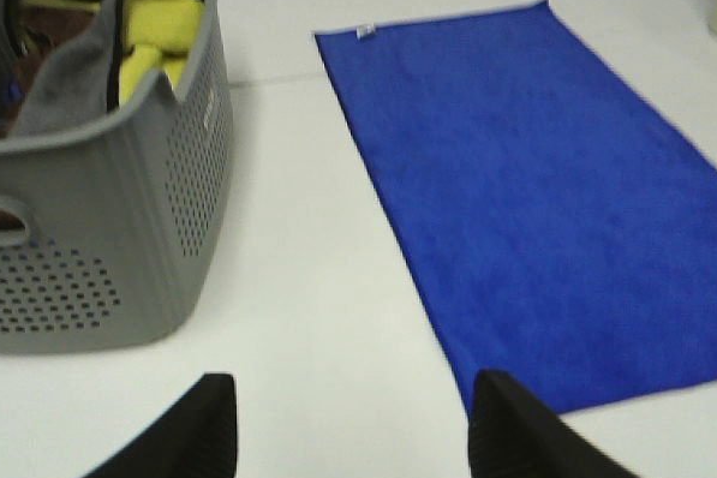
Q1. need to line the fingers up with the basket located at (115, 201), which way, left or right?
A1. Left

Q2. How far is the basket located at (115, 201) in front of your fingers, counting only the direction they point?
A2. Approximately 9.2 inches

